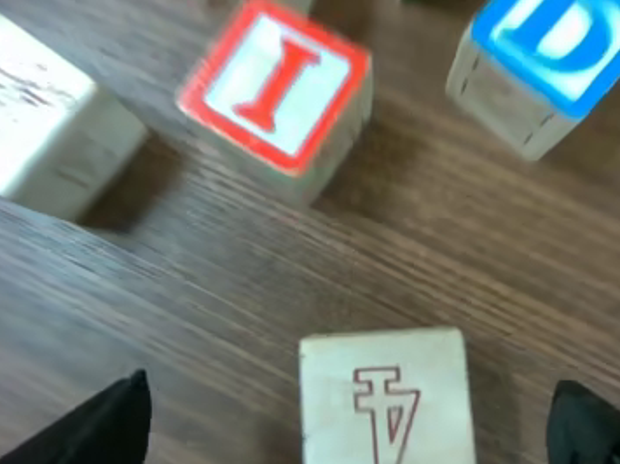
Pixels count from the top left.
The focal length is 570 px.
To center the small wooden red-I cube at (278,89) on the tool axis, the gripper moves 1.4 centimeters left and 4.4 centimeters up.
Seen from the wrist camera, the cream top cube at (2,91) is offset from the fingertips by 7.2 centimeters left.
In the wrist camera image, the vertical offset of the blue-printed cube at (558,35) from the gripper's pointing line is 5.4 centimeters up.
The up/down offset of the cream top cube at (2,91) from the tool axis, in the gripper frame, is 4.3 centimeters up.
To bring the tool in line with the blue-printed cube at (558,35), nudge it right.
